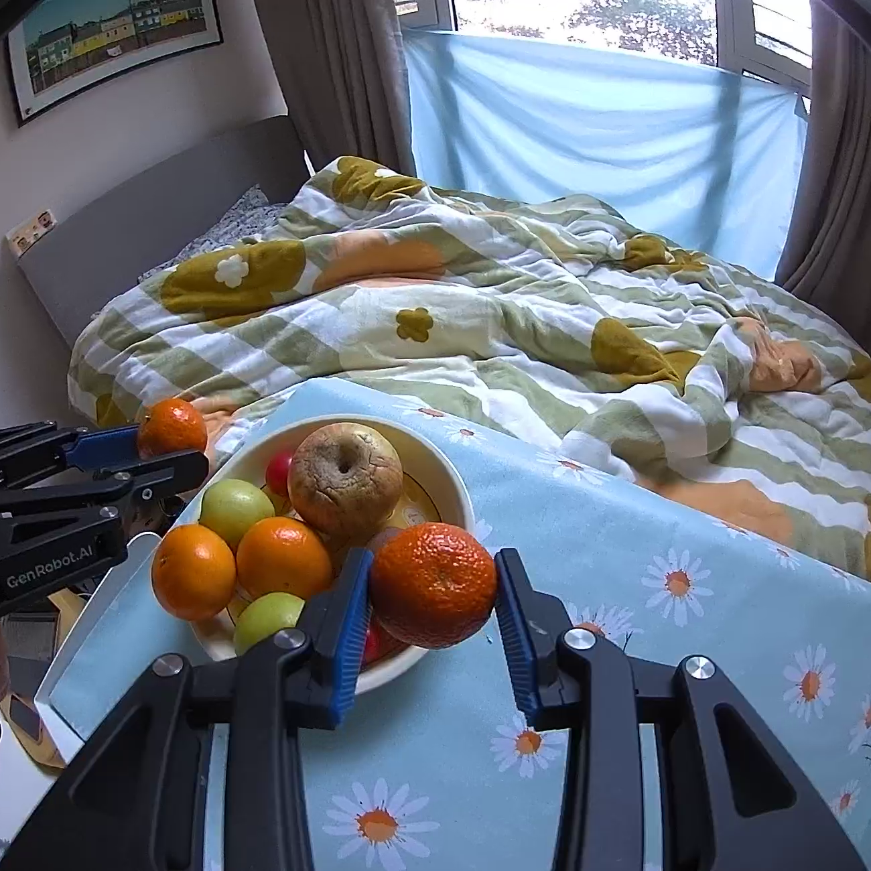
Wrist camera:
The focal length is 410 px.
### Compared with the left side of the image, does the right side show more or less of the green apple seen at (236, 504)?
less

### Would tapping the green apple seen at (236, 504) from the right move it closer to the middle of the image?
no

